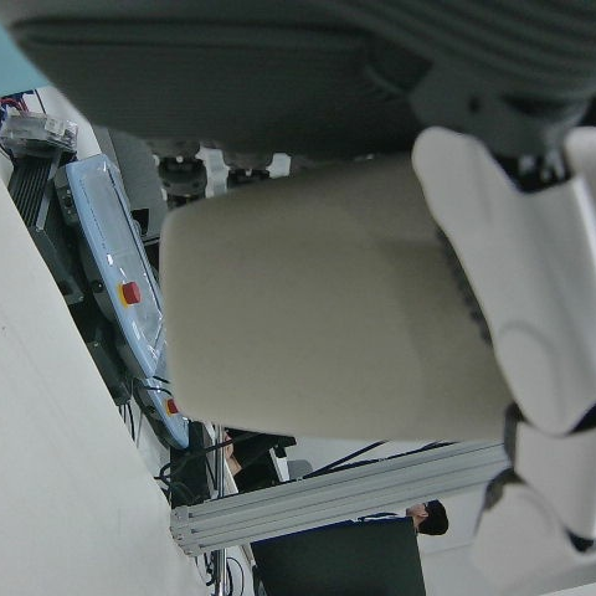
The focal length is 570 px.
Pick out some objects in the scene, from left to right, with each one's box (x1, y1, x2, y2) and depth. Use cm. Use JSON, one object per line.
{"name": "light blue panel", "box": [66, 155, 165, 379], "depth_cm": 77.8}
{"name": "red emergency stop button", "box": [120, 282, 142, 305], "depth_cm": 72.8}
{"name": "aluminum profile beam", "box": [170, 442, 509, 555], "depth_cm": 71.3}
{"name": "black monitor", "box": [252, 518, 426, 596], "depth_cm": 111.4}

